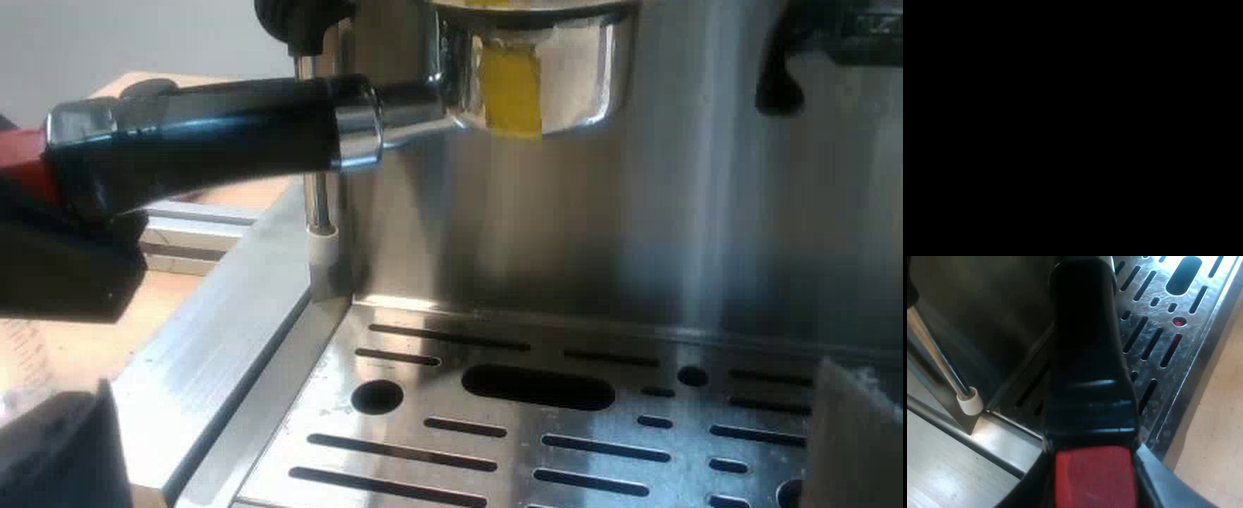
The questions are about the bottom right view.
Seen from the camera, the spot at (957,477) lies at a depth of 0.211 m.
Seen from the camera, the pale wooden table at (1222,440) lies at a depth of 0.264 m.
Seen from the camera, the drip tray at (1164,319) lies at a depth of 0.262 m.
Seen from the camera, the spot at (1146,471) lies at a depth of 0.089 m.
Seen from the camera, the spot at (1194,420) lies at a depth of 0.275 m.
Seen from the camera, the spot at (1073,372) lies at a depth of 0.089 m.
